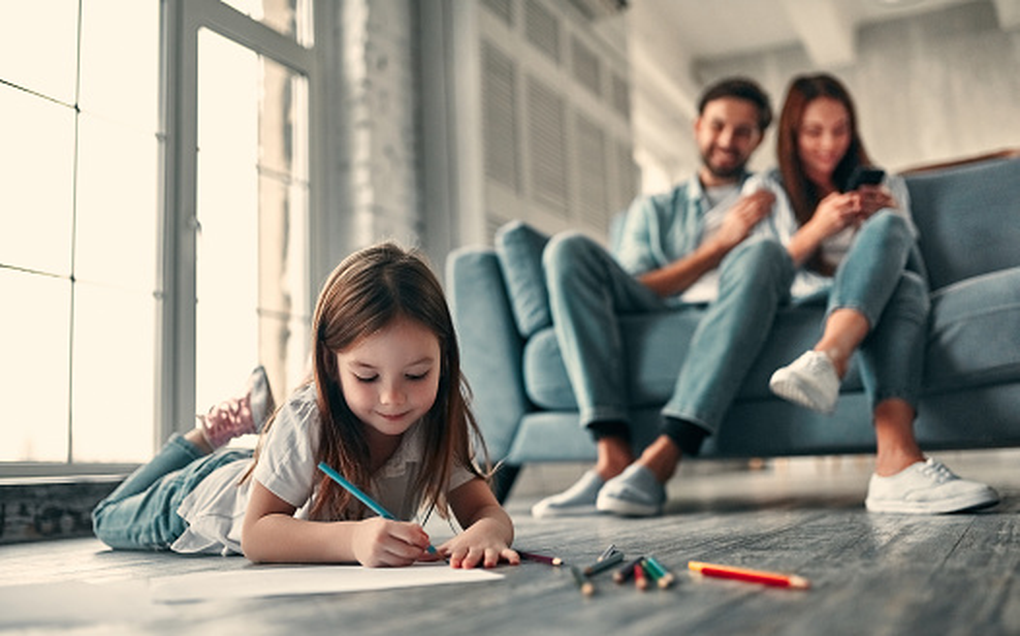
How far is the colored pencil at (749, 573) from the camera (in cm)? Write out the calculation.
Opposite edges: (687, 566), (810, 584)
Actual span across the view ≈ 10.6 cm
Apparent span = √((810 - 687)² + (584 - 566)²) = 124 px
Focal length ≈ 930 px
Depth = focal length × actual span / apparent span = 930 × 10.6 / 124 = 79.5 cm
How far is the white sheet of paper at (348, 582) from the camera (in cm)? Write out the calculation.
Opposite edges: (148, 591), (497, 571)
Actual span across the view ≈ 33.3 cm
Apparent span = √((497 - 148)² + (591 - 571)²) = 350 px
Depth = focal length × actual span / apparent span = 930 × 33.3 / 350 = 88.5 cm
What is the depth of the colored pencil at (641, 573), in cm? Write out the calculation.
Opposite edges: (637, 562), (646, 590)
Actual span across the view ≈ 2.5 cm
Apparent span = √((646 - 637)² + (590 - 562)²) = 29 px
Depth = focal length × actual span / apparent span = 930 × 2.5 / 29 = 80.2 cm
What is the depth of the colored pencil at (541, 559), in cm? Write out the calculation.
Opposite edges: (517, 554), (564, 563)
Actual span across the view ≈ 5.1 cm
Apparent span = √((564 - 517)² + (563 - 554)²) = 48 px
Depth = focal length × actual span / apparent span = 930 × 5.1 / 48 = 98.8 cm
